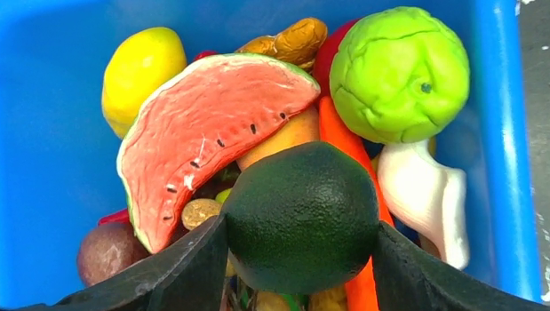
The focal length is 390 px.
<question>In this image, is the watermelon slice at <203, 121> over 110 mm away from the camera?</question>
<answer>Yes.</answer>
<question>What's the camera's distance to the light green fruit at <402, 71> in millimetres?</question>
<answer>About 159 mm.</answer>
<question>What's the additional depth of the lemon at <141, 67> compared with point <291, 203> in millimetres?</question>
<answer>About 127 mm.</answer>
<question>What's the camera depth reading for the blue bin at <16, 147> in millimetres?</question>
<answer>About 255 mm.</answer>
